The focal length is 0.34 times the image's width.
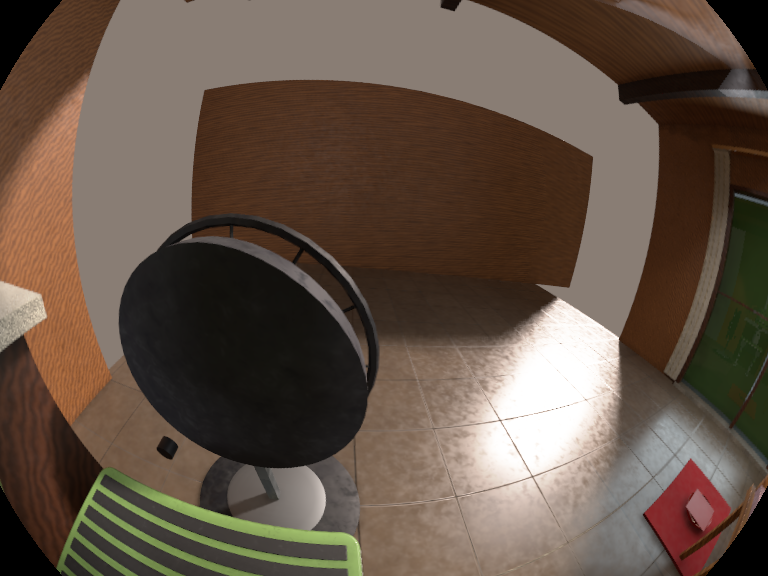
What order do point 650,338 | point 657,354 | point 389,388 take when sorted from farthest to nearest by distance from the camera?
point 650,338
point 657,354
point 389,388

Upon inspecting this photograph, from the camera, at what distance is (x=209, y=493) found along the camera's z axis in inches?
22.46

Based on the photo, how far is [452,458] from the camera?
3.074 feet

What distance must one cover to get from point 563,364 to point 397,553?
6.016 ft

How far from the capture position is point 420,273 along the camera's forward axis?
3675 mm

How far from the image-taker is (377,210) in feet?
11.008

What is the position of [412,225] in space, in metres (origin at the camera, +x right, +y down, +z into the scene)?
(0.390, -0.854, 3.474)

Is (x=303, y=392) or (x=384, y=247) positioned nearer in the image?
(x=303, y=392)

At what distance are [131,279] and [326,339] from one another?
386 mm

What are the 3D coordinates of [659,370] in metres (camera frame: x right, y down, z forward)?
(2.835, 0.849, 1.488)

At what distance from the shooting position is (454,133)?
10.065ft

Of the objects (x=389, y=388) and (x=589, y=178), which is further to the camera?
(x=589, y=178)

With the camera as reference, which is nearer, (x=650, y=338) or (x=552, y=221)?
(x=650, y=338)

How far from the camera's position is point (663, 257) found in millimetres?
1562

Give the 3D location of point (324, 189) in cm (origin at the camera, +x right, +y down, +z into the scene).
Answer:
(-77.9, -128.9, 318.1)

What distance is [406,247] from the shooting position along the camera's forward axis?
357.4 cm

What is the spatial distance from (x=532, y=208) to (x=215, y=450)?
14.694 feet

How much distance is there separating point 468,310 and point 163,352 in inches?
100.57

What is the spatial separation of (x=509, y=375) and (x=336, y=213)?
278.6 cm

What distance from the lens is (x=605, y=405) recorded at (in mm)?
1187

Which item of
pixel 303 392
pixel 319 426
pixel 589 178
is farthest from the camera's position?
pixel 589 178

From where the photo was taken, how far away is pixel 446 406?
1260 mm

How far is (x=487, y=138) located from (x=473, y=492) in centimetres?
395.2
